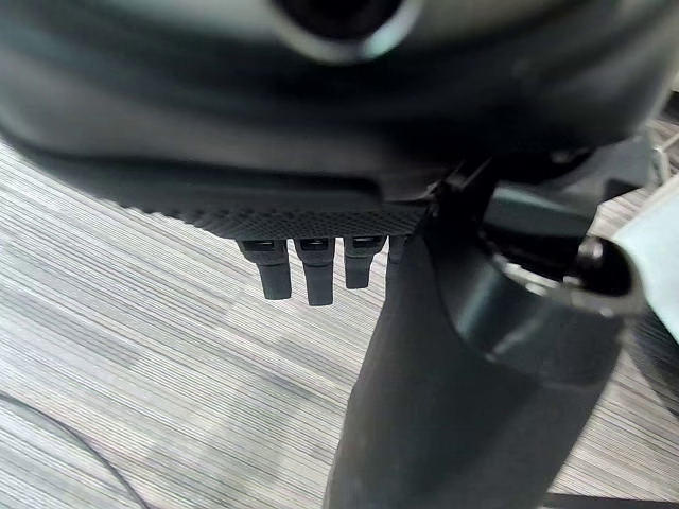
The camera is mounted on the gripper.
What's the camera's distance to pixel [120, 350] in centimetres?

58.7 centimetres.

What's the camera's distance to pixel [53, 332] in centimetres?

58.0 centimetres.

What's the camera's distance to pixel [185, 98] in centimetres?

5.1 centimetres.

What's the camera's distance to pixel [288, 385] in centimetres?

60.8 centimetres.

What's the camera's distance to pixel [602, 191] in centimetres?

6.3 centimetres.

What's the camera's distance to pixel [253, 466] in centimetres?

56.6 centimetres.

camera to pixel [232, 477] distance pls
Measure in centimetres.

55.7 centimetres.

Taking depth into account, what's the distance between pixel [602, 191] and pixel [185, 98] in centimetres?

7.6 centimetres.

